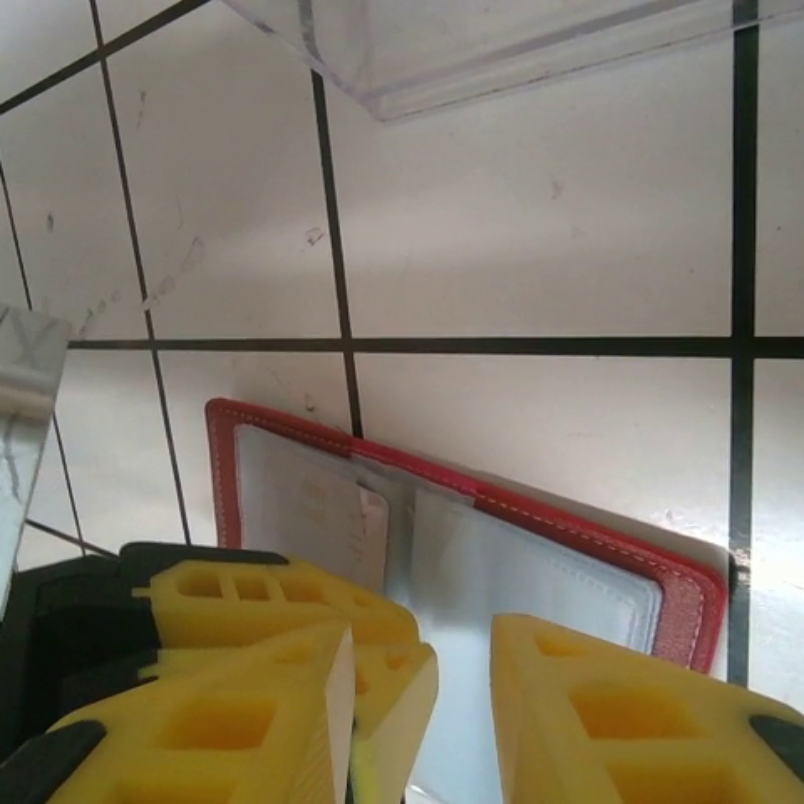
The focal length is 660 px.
Where in the image do you see the card holder, and how far from the camera (in centimetres)? If it isn't there, say N/A. -> (541, 578), 15.1 cm
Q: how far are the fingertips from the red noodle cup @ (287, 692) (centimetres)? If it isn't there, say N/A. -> N/A
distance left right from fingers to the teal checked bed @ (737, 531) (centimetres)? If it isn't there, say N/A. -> N/A
